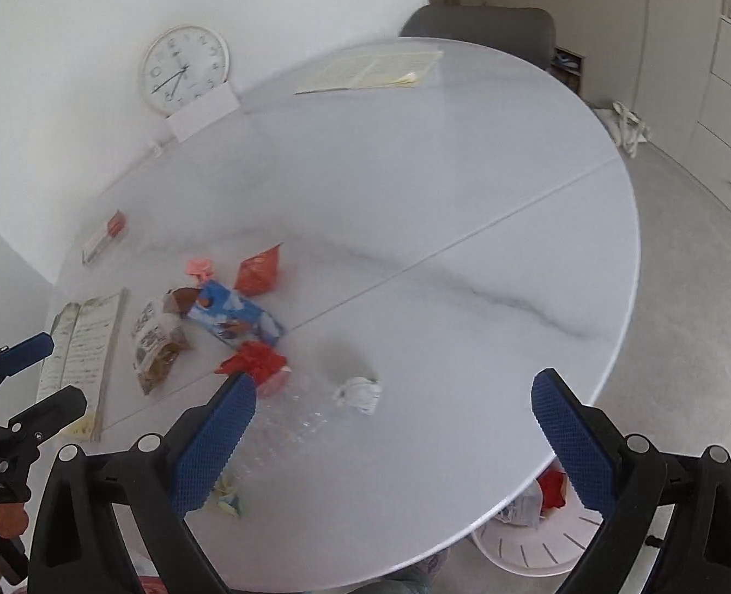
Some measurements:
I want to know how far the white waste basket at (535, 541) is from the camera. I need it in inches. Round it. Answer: The camera is 16 inches from the white waste basket at (535, 541).
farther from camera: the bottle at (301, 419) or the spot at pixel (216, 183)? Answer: The spot at pixel (216, 183), I'd say.
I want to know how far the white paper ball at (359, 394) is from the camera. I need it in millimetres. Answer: Maybe 252 millimetres.
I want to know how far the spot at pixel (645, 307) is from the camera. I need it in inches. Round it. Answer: About 35 inches from the camera.
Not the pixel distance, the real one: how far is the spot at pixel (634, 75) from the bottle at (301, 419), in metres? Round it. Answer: Roughly 2.07 metres.
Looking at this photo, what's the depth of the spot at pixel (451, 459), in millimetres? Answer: Depth: 237 millimetres.
